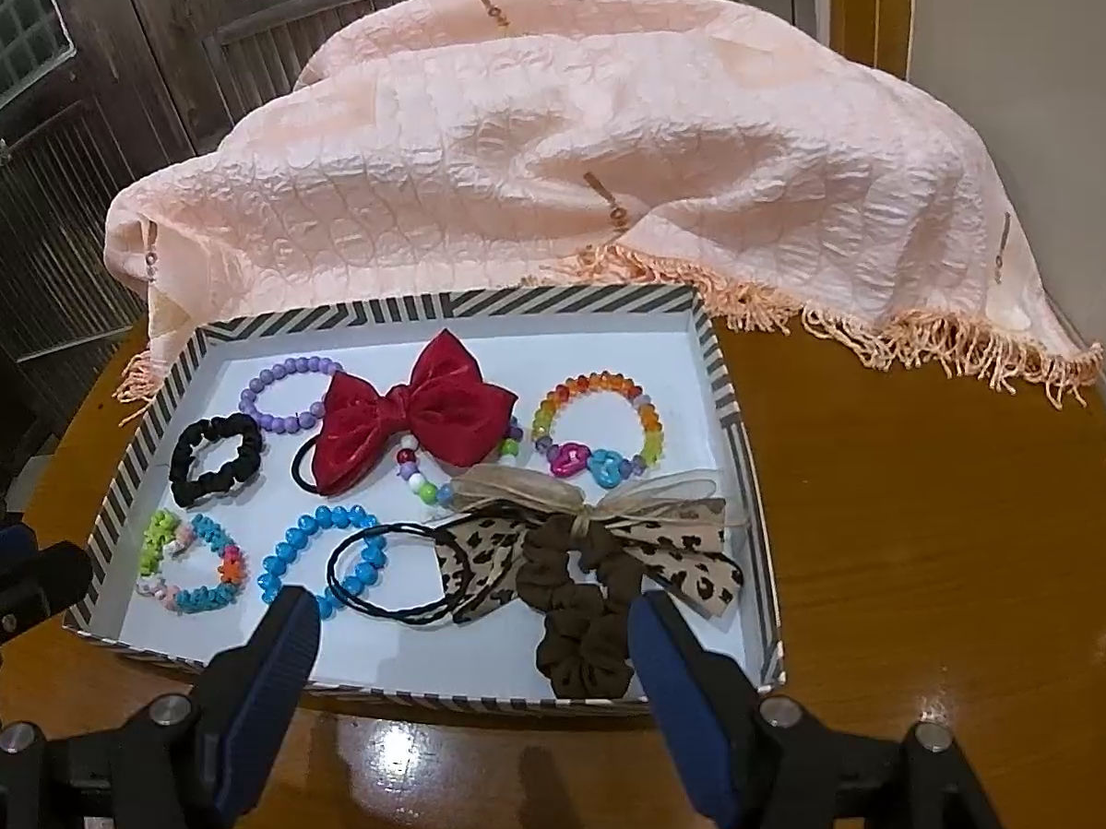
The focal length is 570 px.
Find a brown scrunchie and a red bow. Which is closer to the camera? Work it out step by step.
Brown scrunchie: at (584, 649), depth ≈ 19.4 cm
Red bow: at (450, 408), depth ≈ 27.7 cm
Depths: 19.4 < 27.7
Closer to the camera: brown scrunchie
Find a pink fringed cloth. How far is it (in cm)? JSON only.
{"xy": [512, 129], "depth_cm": 35.2}
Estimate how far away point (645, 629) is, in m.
0.10
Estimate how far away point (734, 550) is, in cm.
22.7
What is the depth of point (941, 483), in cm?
22.4
